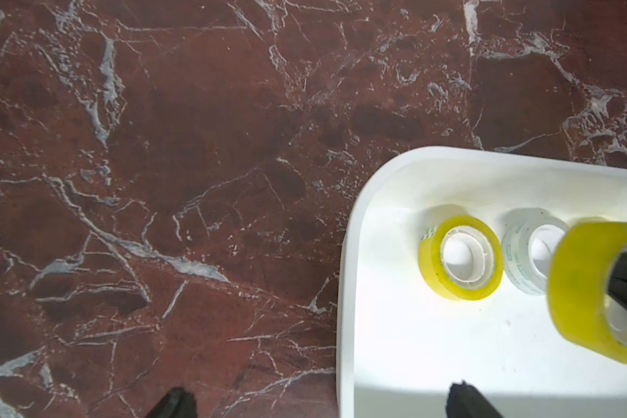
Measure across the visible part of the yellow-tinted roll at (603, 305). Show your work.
Real span ≈ 4.6 cm
Edge pixels: (601, 353), (609, 222)
Apparent span = √((609 − 601)² + (353 − 222)²) = 131 px
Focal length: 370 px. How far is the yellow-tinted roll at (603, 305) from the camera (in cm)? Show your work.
Depth = focal length × real span / apparent span = 370 × 4.6 / 131 = 13.0 cm
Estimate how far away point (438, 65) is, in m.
0.274
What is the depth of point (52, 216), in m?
0.206
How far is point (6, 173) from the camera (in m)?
0.207
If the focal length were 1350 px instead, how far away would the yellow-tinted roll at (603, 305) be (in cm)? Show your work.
Depth = focal length × real span / apparent span = 1350 × 4.6 / 131 = 47.4 cm
